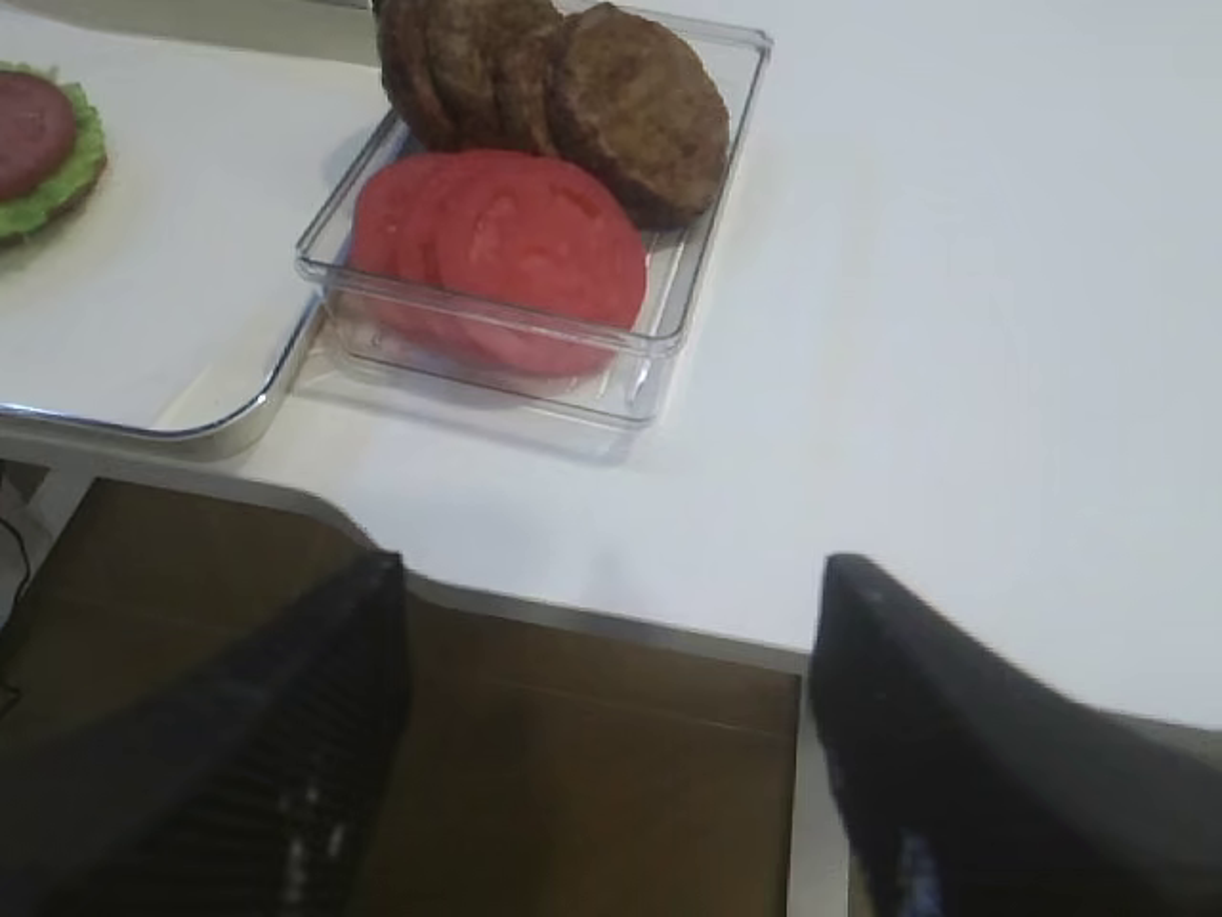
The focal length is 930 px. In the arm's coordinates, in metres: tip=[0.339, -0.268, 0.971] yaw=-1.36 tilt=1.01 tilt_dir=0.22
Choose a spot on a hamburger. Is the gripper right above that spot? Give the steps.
Hamburger: at (37, 144)
Spot straight below the gripper: (618, 865)
Offset right in the picture ≈ -0.222 m
Offset up in the picture ≈ 0.247 m
Picture right, in the arm's axes = (cos(yaw), sin(yaw)) = (cos(-1.36), sin(-1.36)) = (0.209, -0.978)
Picture up, in the arm's axes = (-sin(yaw), cos(yaw)) = (0.978, 0.209)
Move = offset right × picture right + offset up × picture up = -0.222 × (0.209, -0.978) + 0.247 × (0.978, 0.209) = (0.195, 0.269) m
New position = tip + move = (0.339, -0.268) + (0.195, 0.269) = (0.534, 0.001) m
Distance to move = √(0.195² + 0.269²) = 0.332 m
Lined up (within 0.02 m)? 0.332 ≥ 0.02, so no
